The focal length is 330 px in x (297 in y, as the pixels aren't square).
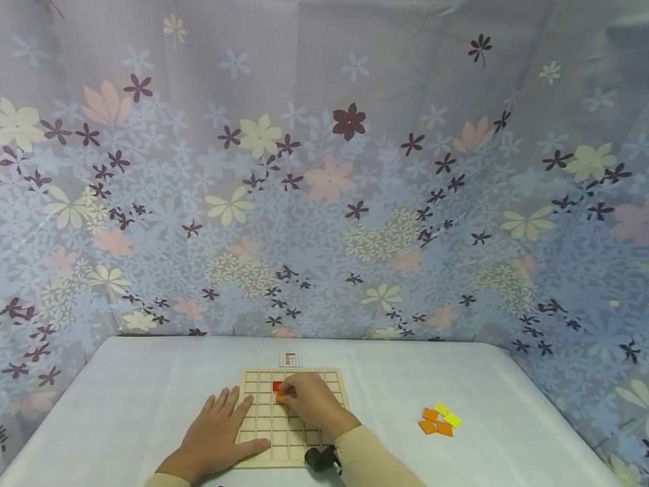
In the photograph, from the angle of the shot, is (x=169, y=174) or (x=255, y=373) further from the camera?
(x=255, y=373)

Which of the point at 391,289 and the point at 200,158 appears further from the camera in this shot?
the point at 391,289

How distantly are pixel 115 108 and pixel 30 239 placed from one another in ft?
0.883

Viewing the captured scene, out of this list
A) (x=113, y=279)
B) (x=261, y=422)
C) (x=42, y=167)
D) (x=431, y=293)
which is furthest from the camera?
(x=431, y=293)

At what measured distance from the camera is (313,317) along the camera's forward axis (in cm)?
81.9

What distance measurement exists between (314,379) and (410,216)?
390mm

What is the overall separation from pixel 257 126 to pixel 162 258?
369 millimetres

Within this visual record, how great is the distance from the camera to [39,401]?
1.860 ft

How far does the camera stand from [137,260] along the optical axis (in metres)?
0.668

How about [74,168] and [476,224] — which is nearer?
[74,168]

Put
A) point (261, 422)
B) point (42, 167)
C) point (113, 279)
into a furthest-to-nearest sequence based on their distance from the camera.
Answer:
point (113, 279), point (261, 422), point (42, 167)

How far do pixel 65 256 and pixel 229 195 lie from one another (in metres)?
0.323

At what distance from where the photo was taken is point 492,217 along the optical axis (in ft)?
2.480

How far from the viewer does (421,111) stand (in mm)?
569

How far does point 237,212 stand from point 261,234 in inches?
2.72

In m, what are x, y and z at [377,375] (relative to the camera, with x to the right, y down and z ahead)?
(0.120, 0.335, 0.763)

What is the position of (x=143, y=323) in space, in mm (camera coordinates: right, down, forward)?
(-459, 227, 786)

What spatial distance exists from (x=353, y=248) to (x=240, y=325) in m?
0.370

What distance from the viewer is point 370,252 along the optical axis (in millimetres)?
706

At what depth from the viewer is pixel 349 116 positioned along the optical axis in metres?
0.536

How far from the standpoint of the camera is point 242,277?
709 millimetres

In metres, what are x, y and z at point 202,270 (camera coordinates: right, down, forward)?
(-0.265, 0.065, 0.685)

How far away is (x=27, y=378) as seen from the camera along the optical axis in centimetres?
54.6
